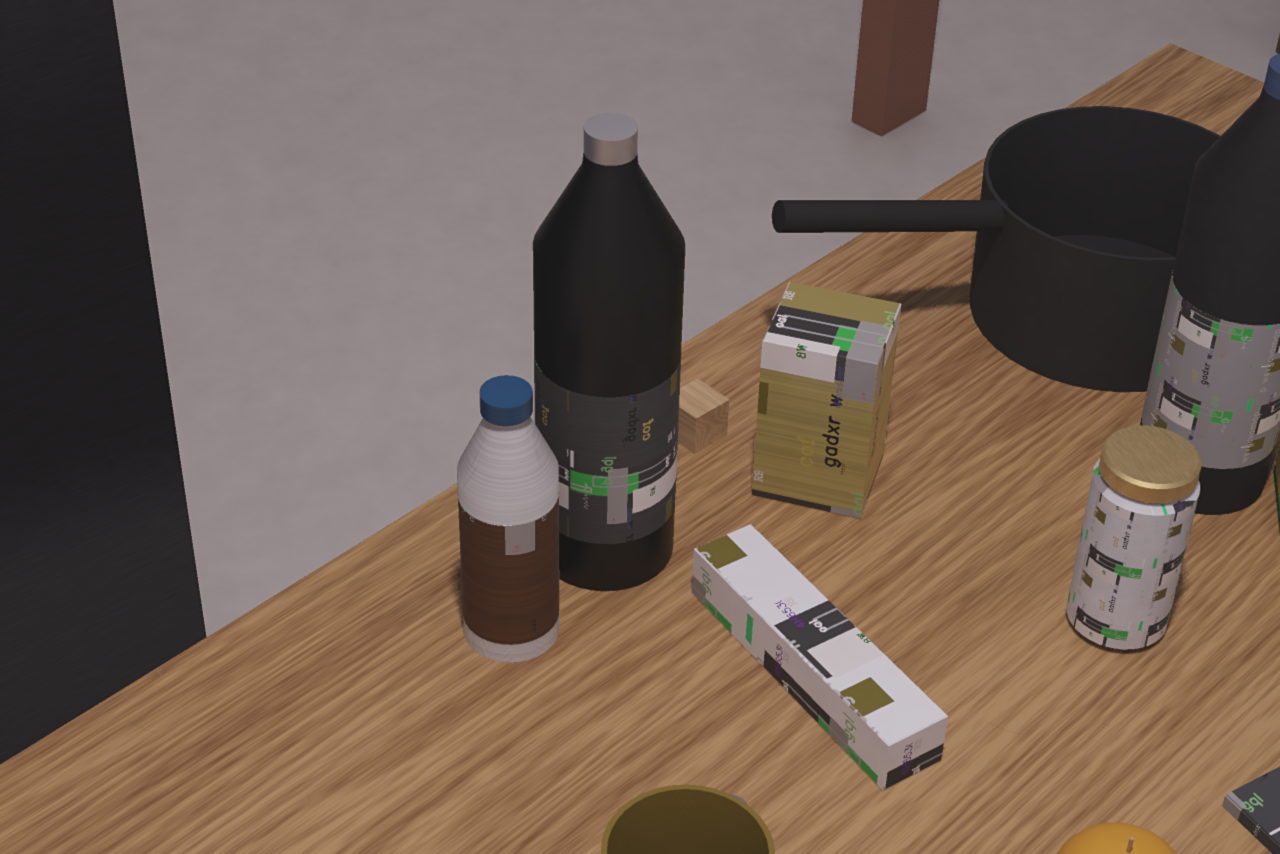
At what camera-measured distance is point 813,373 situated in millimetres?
1361

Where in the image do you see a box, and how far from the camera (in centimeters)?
(824, 398), 137.0 centimeters

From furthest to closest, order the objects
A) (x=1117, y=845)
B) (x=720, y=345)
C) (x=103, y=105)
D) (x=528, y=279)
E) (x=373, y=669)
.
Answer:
(x=528, y=279)
(x=103, y=105)
(x=720, y=345)
(x=373, y=669)
(x=1117, y=845)

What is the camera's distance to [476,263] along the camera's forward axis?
296.8 cm

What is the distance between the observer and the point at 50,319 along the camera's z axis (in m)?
1.955

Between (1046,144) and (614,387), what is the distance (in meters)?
0.513

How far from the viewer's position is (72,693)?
2.213 m

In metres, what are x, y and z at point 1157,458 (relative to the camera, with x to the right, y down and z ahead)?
(0.301, 0.018, 1.265)

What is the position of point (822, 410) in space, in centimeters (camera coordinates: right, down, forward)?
(11.5, -1.0, 137.6)

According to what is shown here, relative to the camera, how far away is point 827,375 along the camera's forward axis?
1358 mm

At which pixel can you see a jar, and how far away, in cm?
(1134, 537), 126.9 cm

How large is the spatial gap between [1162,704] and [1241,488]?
0.637 ft

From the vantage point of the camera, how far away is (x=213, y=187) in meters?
3.101

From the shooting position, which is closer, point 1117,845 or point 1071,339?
point 1117,845

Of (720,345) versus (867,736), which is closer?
(867,736)

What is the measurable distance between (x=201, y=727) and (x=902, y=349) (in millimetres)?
583

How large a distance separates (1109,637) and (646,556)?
28.7cm

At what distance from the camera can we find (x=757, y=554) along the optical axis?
133.7cm

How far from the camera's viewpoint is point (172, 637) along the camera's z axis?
7.435 feet
